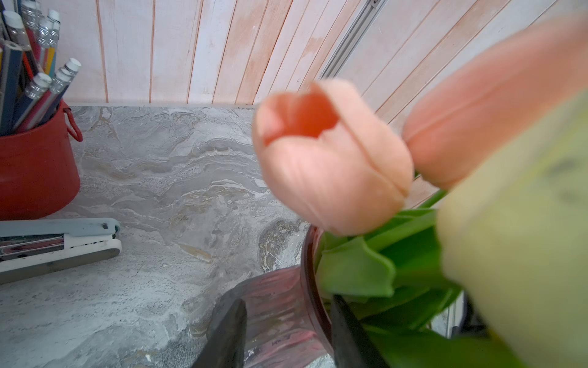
Operator check: the pink tulip at x=458, y=114 left or right of TCP? Right
Before grasping the red pencil cup, what lateral and vertical alignment move is needed, in cm? Left: 22.4 cm, up: 2.9 cm
Along the approach axis only, how far from the fingertips to the red pencil cup, in cm? Roughly 12.2 cm
How far is the pink tulip at x=458, y=114 displaced vertically from the end effector's aim, in the end effector frame, in cm? Up: 8.0 cm
